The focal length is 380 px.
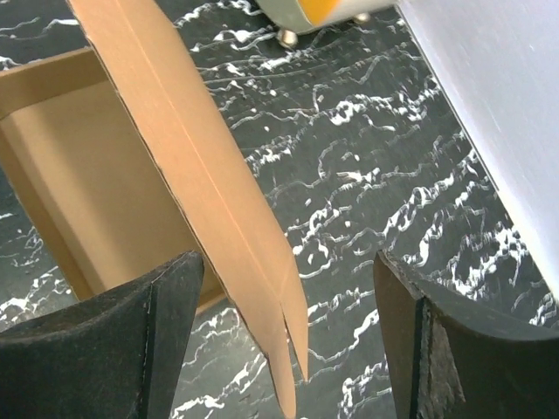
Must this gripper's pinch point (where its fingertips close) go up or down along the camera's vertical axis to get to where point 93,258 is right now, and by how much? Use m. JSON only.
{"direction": "down", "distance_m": 0.030}

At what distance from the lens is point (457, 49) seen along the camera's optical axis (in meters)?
0.538

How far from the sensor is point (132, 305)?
9.2 cm

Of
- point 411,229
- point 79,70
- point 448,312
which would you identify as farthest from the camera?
point 411,229

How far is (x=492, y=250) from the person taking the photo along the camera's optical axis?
1.792 ft

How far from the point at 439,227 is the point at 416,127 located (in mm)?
149

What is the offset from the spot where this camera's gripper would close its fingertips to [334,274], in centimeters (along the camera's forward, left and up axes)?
(31.2, -6.6, -6.1)

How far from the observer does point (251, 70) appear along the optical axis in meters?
0.471

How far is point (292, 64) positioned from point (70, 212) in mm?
311

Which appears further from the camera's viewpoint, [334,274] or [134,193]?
[334,274]

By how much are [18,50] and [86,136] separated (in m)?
0.106

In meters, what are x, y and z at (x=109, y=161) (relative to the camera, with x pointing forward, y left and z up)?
(0.403, 0.175, 0.049)

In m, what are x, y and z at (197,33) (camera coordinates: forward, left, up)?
(0.456, 0.096, 0.208)

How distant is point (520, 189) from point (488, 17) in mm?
255

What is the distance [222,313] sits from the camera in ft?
1.357

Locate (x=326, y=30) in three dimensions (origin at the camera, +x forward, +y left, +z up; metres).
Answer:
(0.515, -0.064, 0.244)

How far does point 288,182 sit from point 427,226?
0.211 meters

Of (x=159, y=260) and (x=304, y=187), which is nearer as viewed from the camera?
(x=159, y=260)

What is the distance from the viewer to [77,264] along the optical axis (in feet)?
1.236

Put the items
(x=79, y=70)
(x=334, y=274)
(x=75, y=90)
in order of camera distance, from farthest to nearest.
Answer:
(x=334, y=274), (x=75, y=90), (x=79, y=70)

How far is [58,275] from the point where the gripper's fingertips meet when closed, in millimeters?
312

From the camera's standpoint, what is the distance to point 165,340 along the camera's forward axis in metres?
0.111

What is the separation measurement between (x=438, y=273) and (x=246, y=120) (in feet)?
1.075

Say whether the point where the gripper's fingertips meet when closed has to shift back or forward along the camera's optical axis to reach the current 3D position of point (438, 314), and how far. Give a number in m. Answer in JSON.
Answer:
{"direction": "back", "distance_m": 0.069}

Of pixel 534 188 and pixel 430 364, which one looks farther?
pixel 534 188

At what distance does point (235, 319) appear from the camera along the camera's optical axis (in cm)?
41.7

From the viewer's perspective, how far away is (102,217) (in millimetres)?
393
